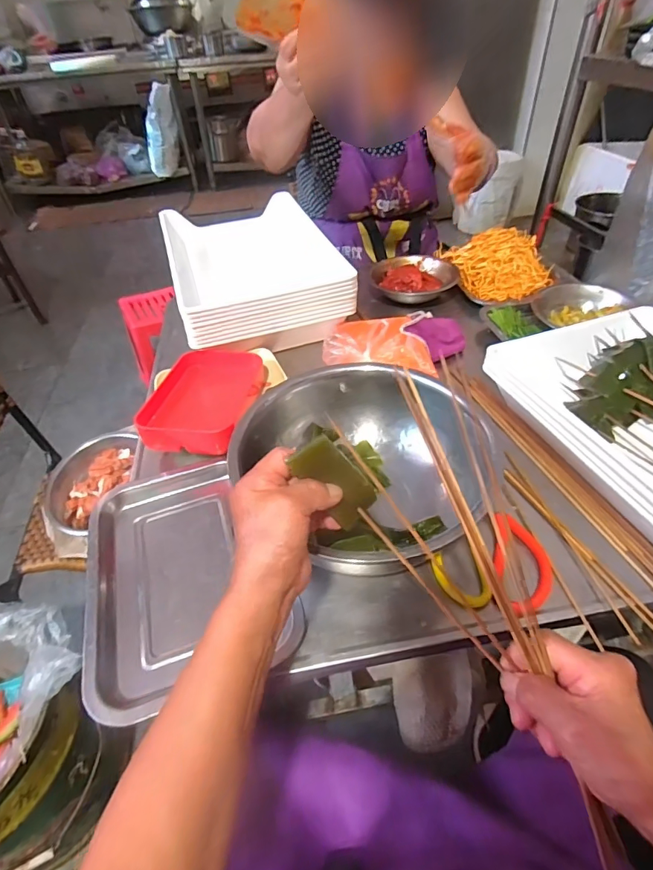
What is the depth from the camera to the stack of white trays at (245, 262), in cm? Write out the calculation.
Opposite edges: (170, 273), (357, 273)
Physical span across the line of sight ≈ 32.9 cm
Apparent span = 357 - 170 = 187 px
Focal length ≈ 450 px
Depth = focal length · physical span / apparent span = 450 · 32.9 / 187 = 79.2 cm
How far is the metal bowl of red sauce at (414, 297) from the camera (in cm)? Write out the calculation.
Opposite edges: (370, 279), (458, 279)
Physical span across the line of sight ≈ 16.7 cm
Apparent span = 458 - 370 = 88 px
Depth = focal length · physical span / apparent span = 450 · 16.7 / 88 = 85.4 cm
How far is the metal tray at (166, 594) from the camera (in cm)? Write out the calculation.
Opposite edges: (163, 475), (153, 716)
Physical span across the line of sight ≈ 24.6 cm
Apparent span = √((163 - 153)² + (716 - 475)²) = 241 px
Depth = focal length · physical span / apparent span = 450 · 24.6 / 241 = 45.9 cm
